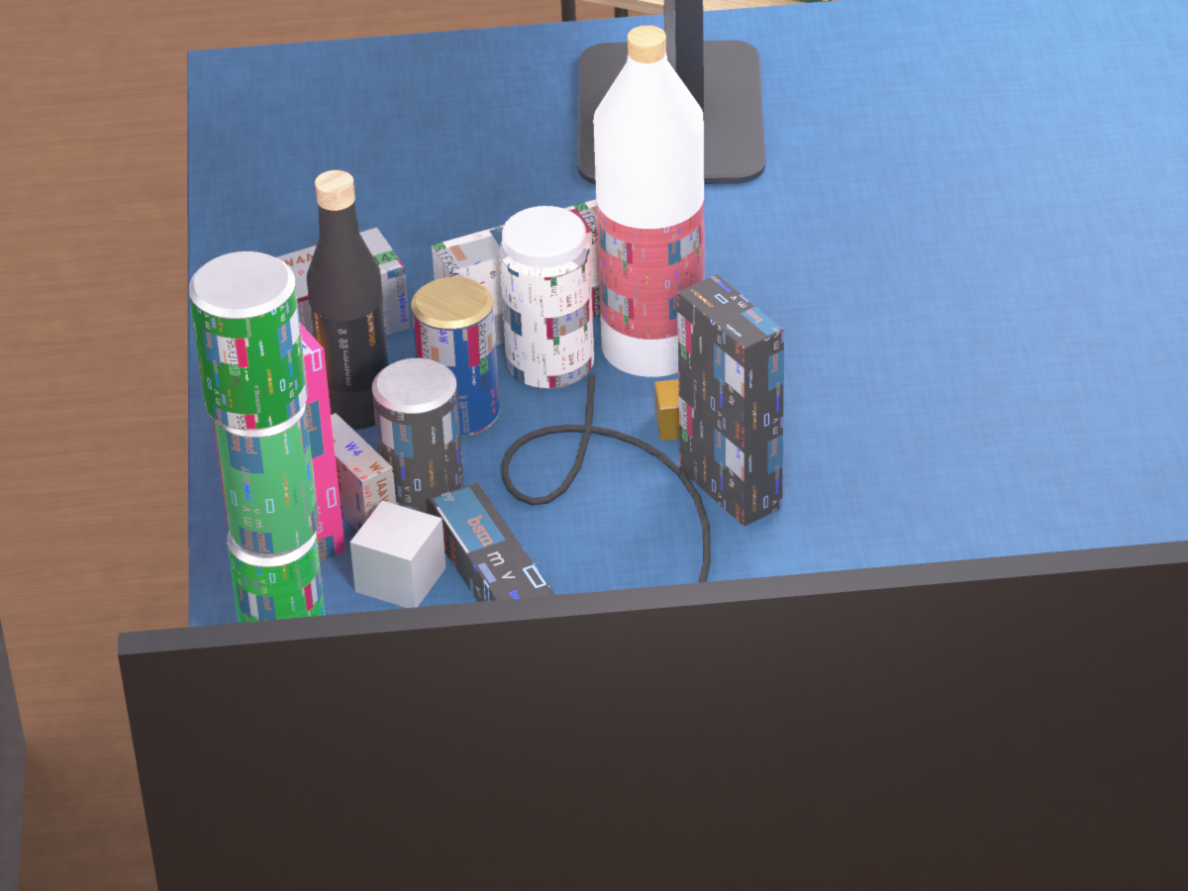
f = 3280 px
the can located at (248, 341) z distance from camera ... 227 cm.
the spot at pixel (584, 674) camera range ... 210 cm.
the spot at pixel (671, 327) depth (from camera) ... 272 cm.
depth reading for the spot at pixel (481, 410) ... 268 cm.
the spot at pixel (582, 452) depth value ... 267 cm.
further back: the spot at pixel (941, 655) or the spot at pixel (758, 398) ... The spot at pixel (758, 398).
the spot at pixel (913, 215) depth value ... 291 cm.
